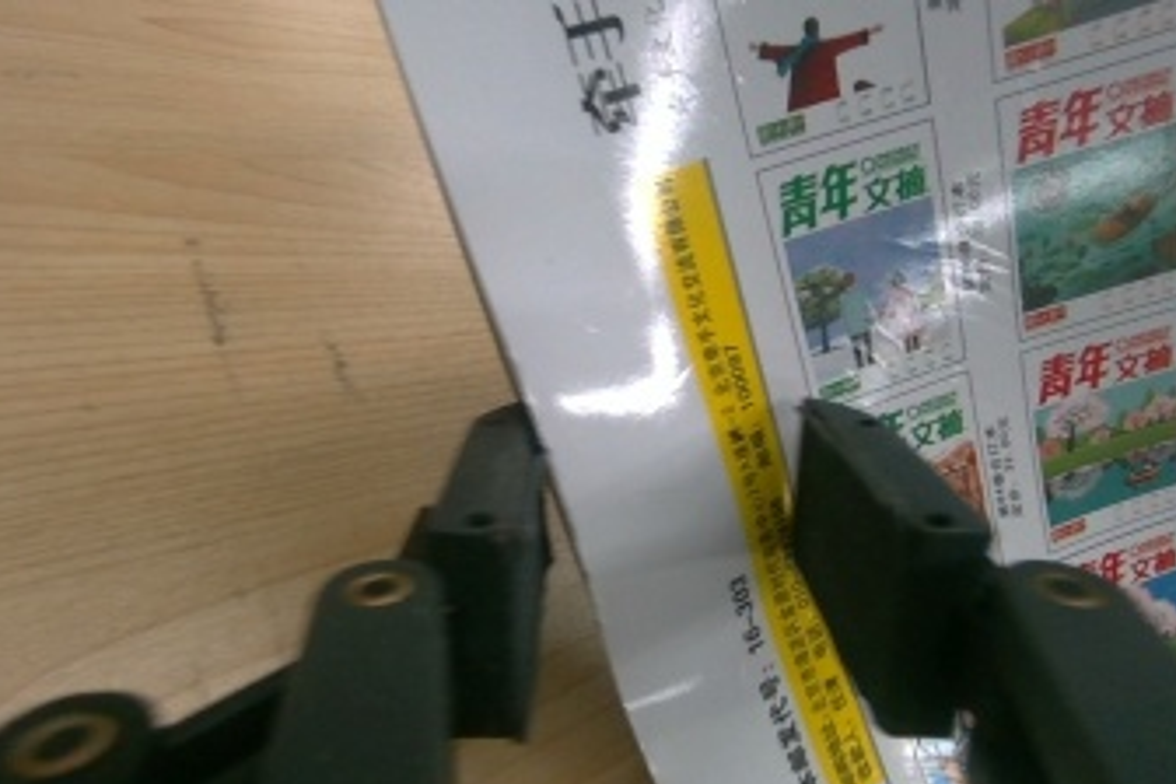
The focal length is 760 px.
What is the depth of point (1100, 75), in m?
0.106
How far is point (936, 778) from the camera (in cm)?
11.6
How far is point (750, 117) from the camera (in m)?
0.088
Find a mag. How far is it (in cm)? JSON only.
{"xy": [1093, 131], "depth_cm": 10.9}
